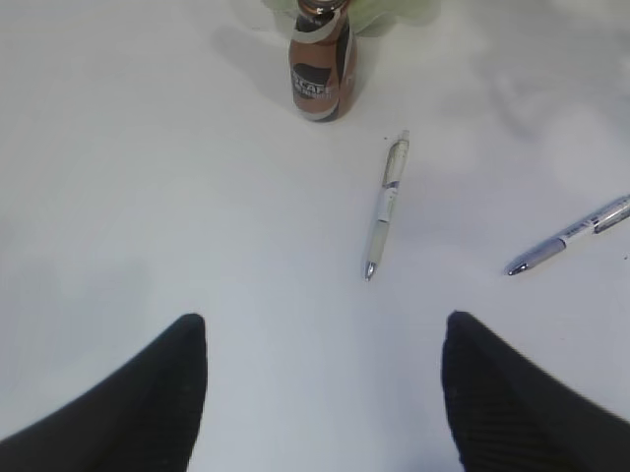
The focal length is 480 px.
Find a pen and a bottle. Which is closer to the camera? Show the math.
Pen: at (397, 157), depth: about 44.2 cm
Bottle: at (322, 51), depth: about 36.8 cm
Depths: 36.8 < 44.2
Closer: bottle
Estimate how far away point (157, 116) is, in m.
0.465
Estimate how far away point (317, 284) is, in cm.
41.4
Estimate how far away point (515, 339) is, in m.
0.400
